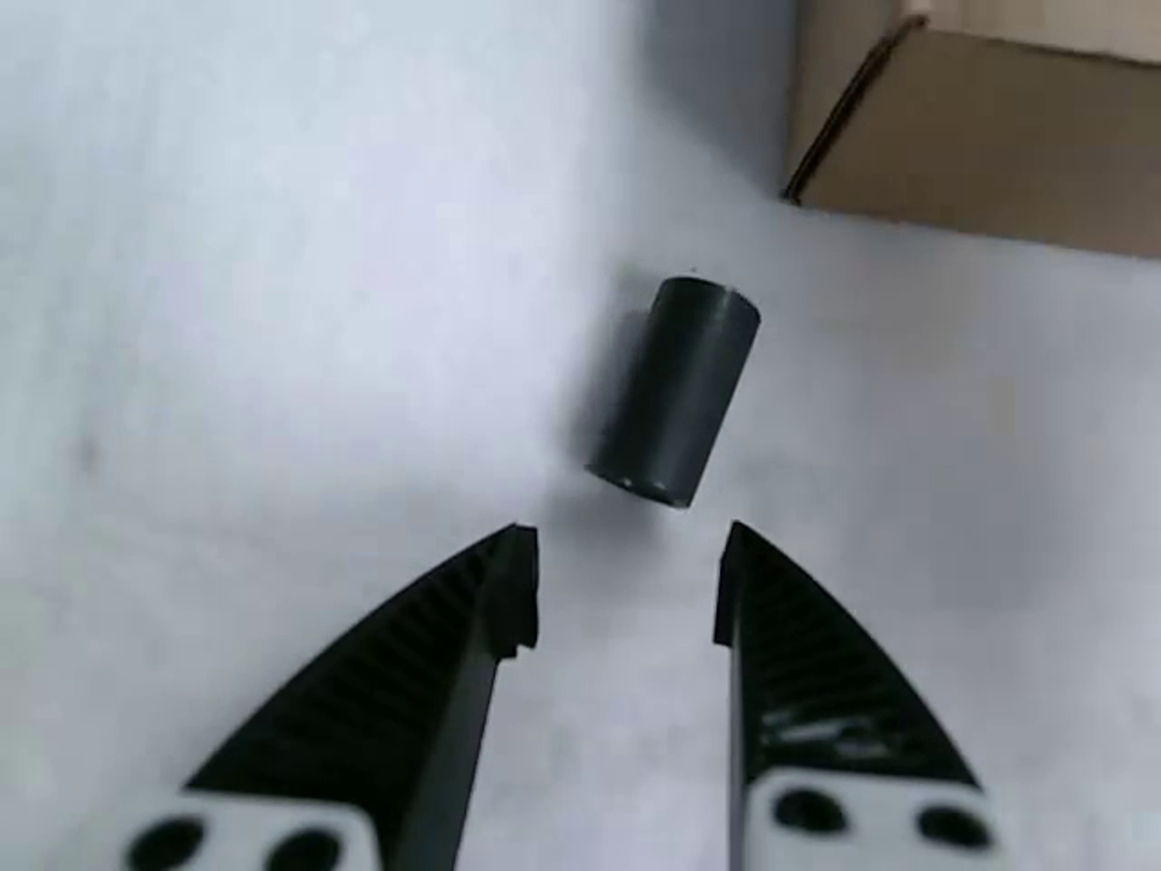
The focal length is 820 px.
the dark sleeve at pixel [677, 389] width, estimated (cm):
1.9
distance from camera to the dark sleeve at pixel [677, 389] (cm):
14.8
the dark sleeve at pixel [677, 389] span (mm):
41
